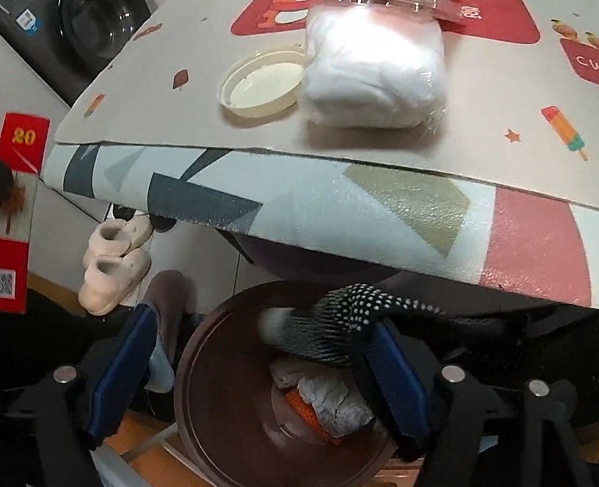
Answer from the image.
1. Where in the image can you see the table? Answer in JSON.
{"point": [312, 214]}
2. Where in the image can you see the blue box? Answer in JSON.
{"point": null}
